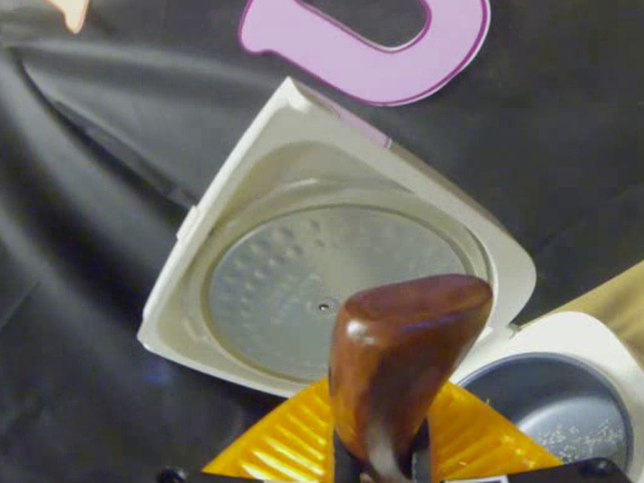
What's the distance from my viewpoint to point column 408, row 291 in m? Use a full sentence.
Point column 408, row 291 has a depth from the camera of 0.078 m.
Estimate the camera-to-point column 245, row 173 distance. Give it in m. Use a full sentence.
Point column 245, row 173 is at a depth of 0.185 m.
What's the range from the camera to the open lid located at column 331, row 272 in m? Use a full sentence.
The open lid located at column 331, row 272 lies at roughly 0.219 m from the camera.
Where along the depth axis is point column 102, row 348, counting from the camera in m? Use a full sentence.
In this image, the depth of point column 102, row 348 is roughly 0.628 m.
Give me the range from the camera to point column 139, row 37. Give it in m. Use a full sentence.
The camera sees point column 139, row 37 at a depth of 0.441 m.
